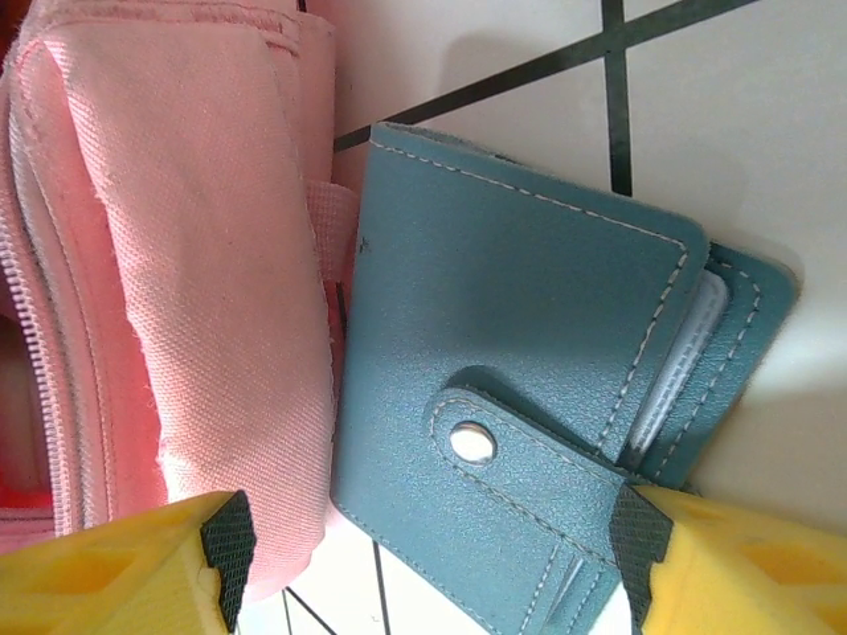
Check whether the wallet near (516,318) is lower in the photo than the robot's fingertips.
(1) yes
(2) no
2
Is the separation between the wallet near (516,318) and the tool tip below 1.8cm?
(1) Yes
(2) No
2
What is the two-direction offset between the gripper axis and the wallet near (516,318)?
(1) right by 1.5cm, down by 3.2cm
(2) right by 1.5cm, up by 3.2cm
2
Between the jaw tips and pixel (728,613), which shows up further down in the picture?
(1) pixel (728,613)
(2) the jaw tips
1
